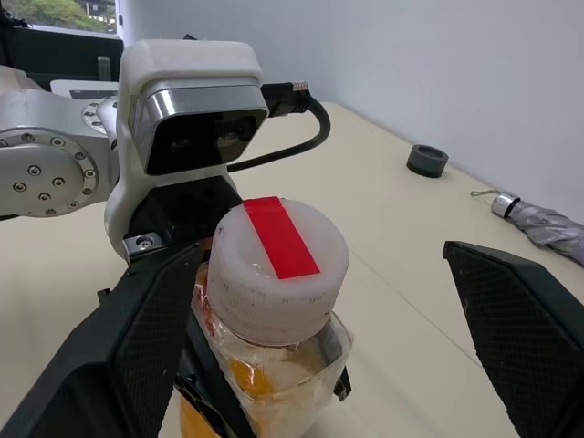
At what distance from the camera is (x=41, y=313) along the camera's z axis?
0.267m

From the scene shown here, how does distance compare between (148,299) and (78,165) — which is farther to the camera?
(78,165)

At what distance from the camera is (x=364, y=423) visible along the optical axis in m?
0.245

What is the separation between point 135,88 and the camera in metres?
0.113

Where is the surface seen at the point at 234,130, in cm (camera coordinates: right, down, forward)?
(-1.9, -3.3, 13.4)

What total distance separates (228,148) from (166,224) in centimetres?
4.0

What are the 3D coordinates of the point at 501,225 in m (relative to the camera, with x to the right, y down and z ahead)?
(0.326, 0.010, 0.543)

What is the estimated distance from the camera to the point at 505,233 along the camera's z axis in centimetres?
52.4

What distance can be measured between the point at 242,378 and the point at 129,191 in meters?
0.095

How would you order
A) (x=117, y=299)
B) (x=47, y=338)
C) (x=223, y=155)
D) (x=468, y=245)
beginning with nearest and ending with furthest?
1. (x=117, y=299)
2. (x=468, y=245)
3. (x=223, y=155)
4. (x=47, y=338)

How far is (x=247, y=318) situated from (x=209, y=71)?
8.0 centimetres

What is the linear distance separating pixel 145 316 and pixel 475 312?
0.076 meters

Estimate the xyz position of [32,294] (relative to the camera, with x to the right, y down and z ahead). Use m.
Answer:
(-0.200, 0.059, 0.279)

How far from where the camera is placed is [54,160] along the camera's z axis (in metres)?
0.186

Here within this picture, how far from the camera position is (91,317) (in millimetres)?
63

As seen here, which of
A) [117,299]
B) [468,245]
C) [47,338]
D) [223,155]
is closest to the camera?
[117,299]

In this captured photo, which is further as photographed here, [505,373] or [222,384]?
[222,384]

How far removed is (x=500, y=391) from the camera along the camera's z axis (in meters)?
0.077

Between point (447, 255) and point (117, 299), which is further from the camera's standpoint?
point (447, 255)

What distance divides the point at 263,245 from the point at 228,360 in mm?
39

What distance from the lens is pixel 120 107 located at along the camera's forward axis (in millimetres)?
129

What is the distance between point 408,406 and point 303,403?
185mm

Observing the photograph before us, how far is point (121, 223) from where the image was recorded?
6.54 inches
